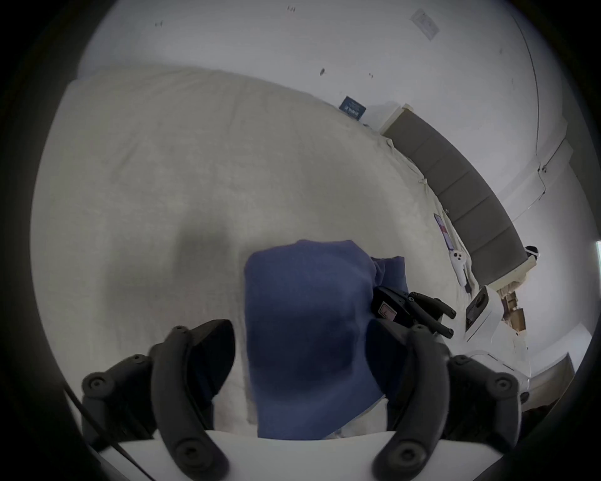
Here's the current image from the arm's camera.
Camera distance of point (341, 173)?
Maybe 34.4cm.
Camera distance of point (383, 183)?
Maybe 44.4cm.
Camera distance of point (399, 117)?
Maybe 87.2cm.
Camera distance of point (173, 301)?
Maybe 10.7cm.
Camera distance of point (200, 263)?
Maybe 13.3cm.
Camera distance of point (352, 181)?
Maybe 35.0cm.
